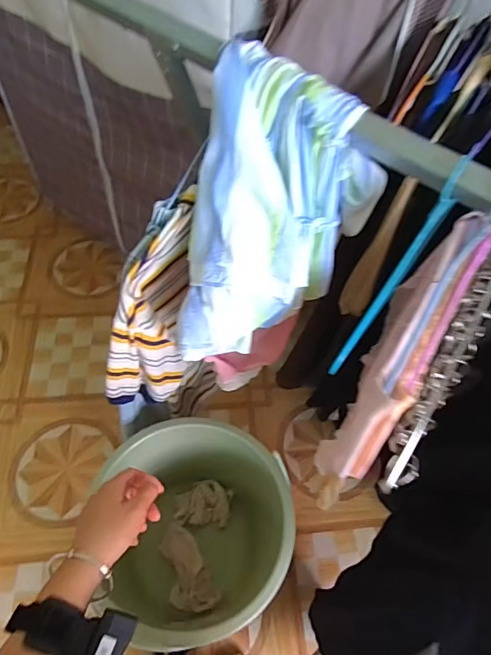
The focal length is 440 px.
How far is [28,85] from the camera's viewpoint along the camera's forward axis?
141.7 cm

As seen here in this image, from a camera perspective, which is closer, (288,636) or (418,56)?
(418,56)

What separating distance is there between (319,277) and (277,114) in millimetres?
214

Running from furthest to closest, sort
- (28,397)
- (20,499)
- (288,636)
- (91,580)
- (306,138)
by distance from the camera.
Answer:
1. (28,397)
2. (20,499)
3. (288,636)
4. (306,138)
5. (91,580)

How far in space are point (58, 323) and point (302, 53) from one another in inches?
50.96

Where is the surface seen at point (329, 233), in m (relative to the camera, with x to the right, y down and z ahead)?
(0.102, -0.114, 0.537)

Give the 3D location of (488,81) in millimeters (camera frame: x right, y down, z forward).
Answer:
(390, -395, 708)

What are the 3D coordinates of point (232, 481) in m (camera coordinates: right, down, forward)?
(-0.026, 0.312, 0.903)

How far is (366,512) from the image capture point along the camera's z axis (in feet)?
4.20

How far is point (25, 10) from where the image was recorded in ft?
4.01

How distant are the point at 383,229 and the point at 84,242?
1.43 meters

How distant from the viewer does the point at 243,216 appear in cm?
46.8

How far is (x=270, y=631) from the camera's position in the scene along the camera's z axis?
119.8cm

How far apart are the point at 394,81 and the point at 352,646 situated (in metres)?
1.10

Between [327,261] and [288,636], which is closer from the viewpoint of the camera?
[327,261]

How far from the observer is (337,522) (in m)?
1.29

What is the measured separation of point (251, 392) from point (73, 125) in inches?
41.53

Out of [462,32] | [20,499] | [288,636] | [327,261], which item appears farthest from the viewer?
[20,499]

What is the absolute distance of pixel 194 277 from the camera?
0.51 metres

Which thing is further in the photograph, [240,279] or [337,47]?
[337,47]

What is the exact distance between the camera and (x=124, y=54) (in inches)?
40.57

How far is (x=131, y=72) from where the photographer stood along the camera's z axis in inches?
41.82

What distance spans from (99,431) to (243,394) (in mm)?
503
